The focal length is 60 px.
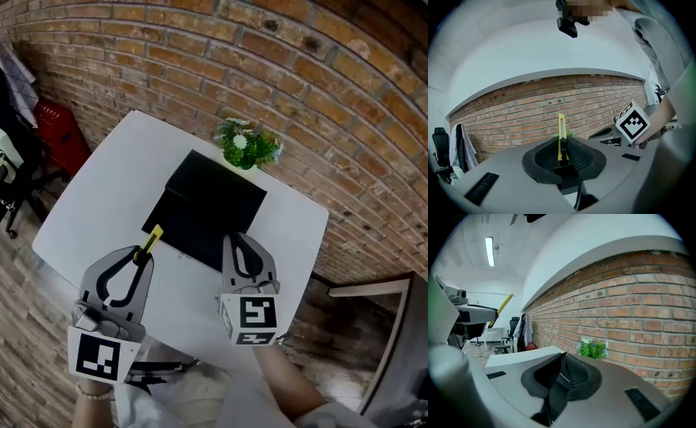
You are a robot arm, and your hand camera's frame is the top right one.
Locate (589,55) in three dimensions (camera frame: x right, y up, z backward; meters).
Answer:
(0.274, 0.513, -0.509)

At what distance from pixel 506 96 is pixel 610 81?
49.02 inches

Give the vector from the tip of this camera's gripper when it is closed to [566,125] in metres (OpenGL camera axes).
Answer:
(0.029, -0.114, -0.429)

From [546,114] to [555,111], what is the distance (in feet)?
0.255

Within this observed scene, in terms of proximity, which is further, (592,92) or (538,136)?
(592,92)

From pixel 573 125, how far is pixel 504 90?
2.566 feet

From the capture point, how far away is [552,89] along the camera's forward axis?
577 millimetres

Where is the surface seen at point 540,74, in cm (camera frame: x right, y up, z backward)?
(-18.1, 25.9, -48.2)

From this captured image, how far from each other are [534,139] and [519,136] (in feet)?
0.458

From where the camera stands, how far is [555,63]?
0.453m

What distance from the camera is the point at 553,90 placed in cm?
57.6

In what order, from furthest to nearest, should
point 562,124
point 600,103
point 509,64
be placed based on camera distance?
point 600,103
point 509,64
point 562,124

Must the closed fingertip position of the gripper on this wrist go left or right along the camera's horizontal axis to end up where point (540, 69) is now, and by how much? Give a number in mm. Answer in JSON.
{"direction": "left", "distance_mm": 178}

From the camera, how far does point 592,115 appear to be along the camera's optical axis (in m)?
0.587

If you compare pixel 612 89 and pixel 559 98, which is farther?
pixel 612 89

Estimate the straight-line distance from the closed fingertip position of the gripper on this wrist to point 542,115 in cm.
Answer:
45.3

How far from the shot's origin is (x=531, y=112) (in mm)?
519

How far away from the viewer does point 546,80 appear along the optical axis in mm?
584

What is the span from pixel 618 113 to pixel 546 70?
0.927 m

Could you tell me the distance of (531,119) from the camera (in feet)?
1.668

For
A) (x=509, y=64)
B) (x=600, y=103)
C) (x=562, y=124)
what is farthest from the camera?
(x=600, y=103)

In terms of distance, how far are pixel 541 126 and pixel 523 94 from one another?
33.8 cm

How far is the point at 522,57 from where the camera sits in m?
0.428

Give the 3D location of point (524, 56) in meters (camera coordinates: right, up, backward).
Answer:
(-0.338, 0.450, -0.432)

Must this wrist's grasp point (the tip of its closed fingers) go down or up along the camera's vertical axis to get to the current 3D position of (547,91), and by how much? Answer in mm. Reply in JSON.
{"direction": "up", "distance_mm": 194}

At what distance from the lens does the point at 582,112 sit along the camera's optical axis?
0.578 m

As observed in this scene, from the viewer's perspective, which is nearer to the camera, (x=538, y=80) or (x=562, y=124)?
(x=562, y=124)
